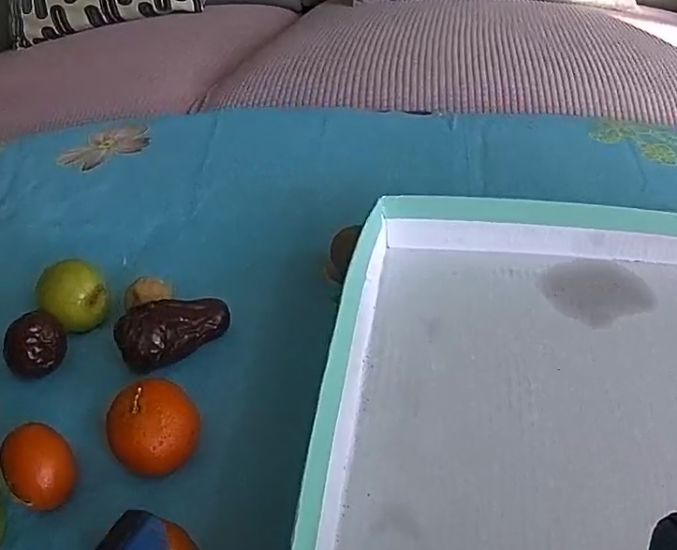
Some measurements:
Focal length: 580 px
Estimate the distance from the camera to pixel (586, 119). In m, please. Tell me briefly.
Maybe 0.418 metres.
Estimate the distance from the camera to the teal tray at (315, 458). In m, please. Tell me briefly.
Maybe 0.178 metres.
Estimate the distance from the camera to pixel (327, 391). In m, please. Tell me briefly.
Maybe 0.198 metres.
